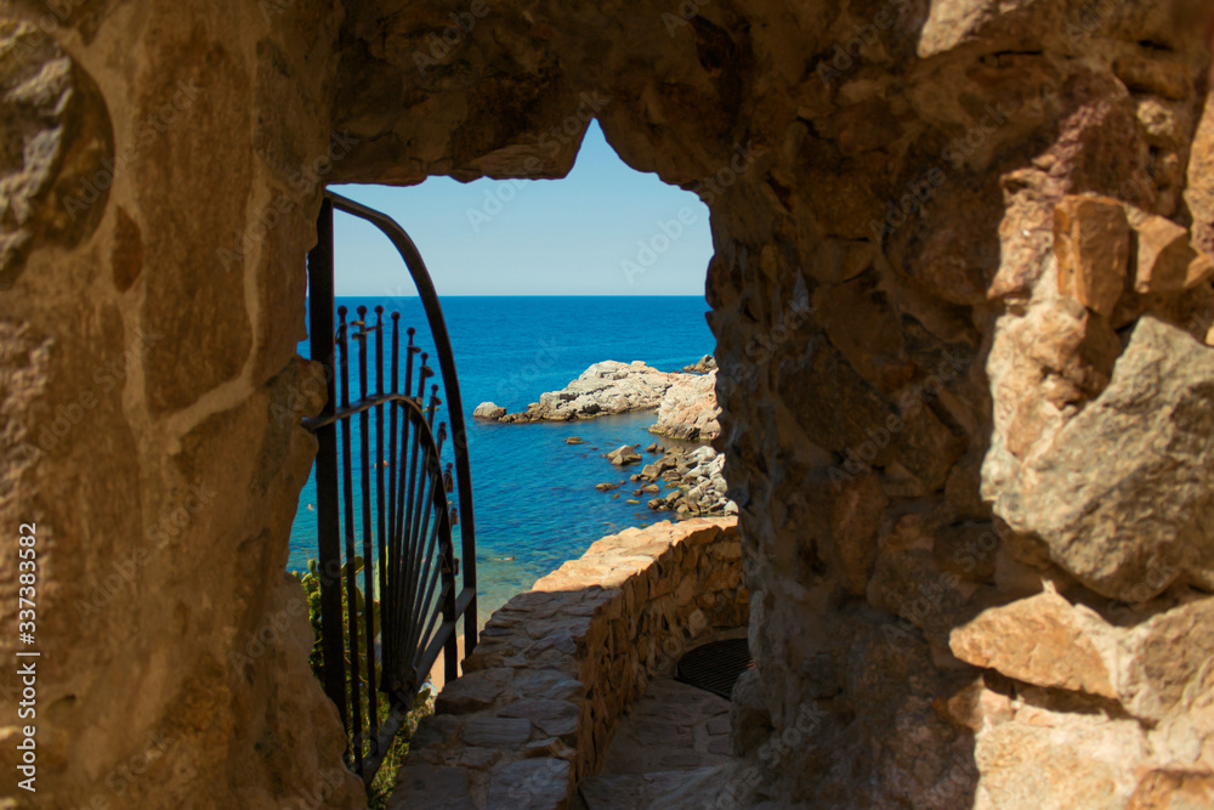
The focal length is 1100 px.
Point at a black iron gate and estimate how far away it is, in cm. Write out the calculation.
Pixel: (391, 503)
Endpoints: (372, 775), (376, 211)
Size in pixels = sqrt((376 - 372)^2 + (775 - 211)^2) = 564 px
Actual size ≈ 164.0 cm
Depth = focal length * actual size / size in pixels = 1100 * 164.0 / 564 = 319.9 cm
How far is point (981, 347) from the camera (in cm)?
248.1
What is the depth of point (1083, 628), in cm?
242.7
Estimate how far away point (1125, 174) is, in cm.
240.8
